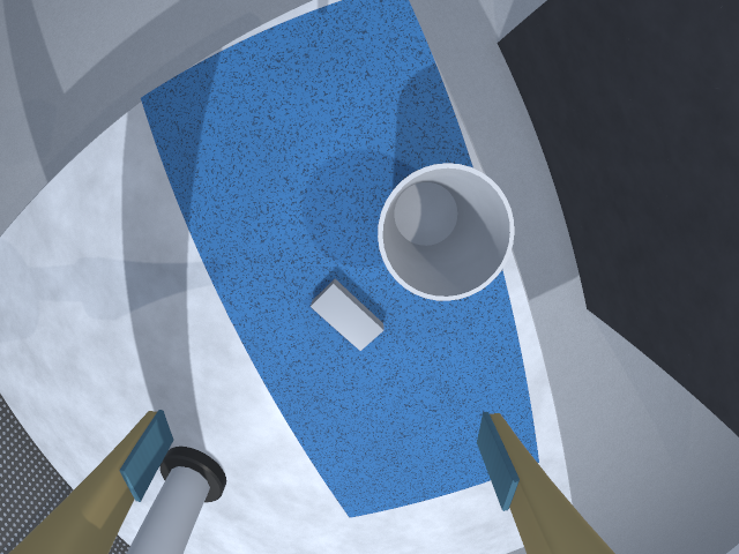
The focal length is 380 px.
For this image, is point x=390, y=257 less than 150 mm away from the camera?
No
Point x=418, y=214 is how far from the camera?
317 mm
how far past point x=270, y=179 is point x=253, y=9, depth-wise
460 mm
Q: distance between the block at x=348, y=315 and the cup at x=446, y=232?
112 mm
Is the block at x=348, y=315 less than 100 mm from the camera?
No
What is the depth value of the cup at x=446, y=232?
321 mm
